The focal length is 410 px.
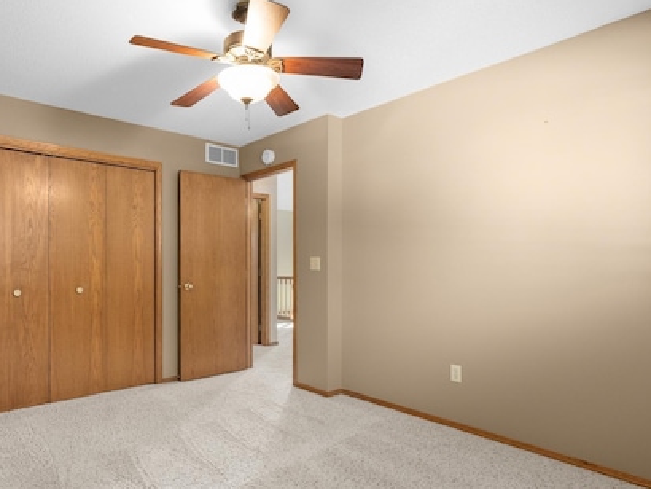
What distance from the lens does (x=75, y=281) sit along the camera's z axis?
3.22 m

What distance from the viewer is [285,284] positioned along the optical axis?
878cm

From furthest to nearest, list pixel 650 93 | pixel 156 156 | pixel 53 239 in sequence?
pixel 156 156 → pixel 53 239 → pixel 650 93

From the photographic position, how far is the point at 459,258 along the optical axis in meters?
3.08

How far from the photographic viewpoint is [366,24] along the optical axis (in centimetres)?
240

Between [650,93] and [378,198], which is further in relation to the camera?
[378,198]

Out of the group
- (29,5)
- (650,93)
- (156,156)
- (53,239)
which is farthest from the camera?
(156,156)

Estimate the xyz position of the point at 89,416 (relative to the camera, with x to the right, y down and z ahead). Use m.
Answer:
(-1.76, 1.28, 2.78)

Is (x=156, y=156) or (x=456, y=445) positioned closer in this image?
(x=456, y=445)

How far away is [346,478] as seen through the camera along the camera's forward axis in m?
2.15

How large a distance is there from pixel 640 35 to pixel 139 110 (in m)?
3.30

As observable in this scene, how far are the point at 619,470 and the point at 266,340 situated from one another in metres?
4.20

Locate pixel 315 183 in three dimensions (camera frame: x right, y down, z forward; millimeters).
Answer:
(-120, -525, 3764)

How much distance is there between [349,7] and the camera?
2228 millimetres

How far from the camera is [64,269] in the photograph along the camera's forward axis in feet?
10.4

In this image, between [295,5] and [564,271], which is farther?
[564,271]

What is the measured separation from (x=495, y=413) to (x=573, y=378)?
524 millimetres

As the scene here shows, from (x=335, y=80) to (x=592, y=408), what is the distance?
101 inches

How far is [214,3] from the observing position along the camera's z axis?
2.10m

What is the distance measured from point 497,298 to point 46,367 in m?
3.42

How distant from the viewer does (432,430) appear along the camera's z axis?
292 centimetres

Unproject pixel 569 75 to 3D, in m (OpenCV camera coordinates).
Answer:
(1.36, -0.95, 2.70)

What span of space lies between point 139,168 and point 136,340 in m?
1.60
